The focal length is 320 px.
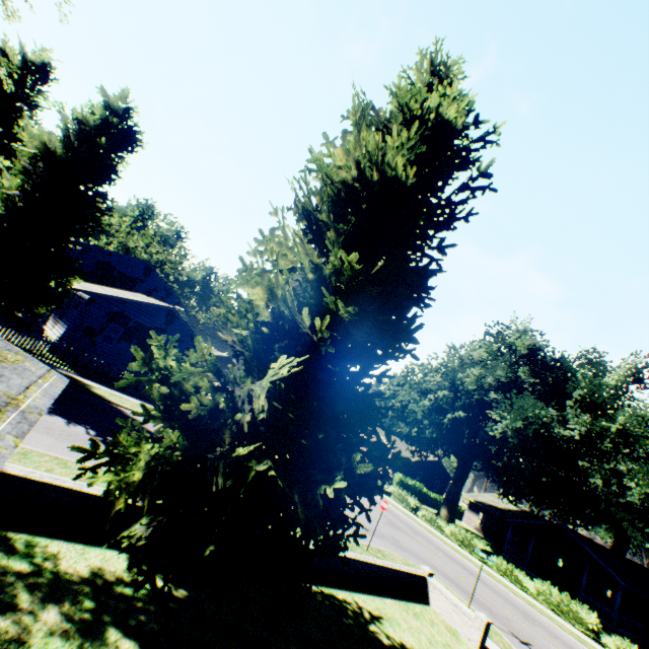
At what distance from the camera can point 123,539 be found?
720 centimetres

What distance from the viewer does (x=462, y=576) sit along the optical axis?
63.0ft

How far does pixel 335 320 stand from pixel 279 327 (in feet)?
4.73

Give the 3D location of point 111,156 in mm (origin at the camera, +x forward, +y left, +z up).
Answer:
(19375, 12745, 10021)

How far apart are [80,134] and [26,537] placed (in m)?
21.3

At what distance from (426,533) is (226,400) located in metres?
26.8

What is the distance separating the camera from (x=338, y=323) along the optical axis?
750 cm

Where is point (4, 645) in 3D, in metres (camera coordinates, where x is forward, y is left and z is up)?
(4.38, 4.32, -4.33)

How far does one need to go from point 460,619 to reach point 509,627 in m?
5.55

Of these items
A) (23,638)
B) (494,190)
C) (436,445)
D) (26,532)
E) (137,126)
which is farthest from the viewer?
(436,445)

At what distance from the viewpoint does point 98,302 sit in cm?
2283

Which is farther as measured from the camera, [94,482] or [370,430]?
[370,430]

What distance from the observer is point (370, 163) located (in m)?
7.73

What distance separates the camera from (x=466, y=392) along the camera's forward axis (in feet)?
110

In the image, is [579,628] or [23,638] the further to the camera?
[579,628]

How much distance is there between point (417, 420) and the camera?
115 feet

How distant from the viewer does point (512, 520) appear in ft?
119

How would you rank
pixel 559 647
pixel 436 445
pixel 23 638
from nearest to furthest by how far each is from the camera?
pixel 23 638
pixel 559 647
pixel 436 445

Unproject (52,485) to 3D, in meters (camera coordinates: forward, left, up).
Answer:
(6.91, 5.80, -3.42)

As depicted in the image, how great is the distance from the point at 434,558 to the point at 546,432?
578 inches

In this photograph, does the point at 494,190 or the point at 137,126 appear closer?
the point at 494,190

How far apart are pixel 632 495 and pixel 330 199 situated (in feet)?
179

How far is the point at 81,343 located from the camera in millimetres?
22562
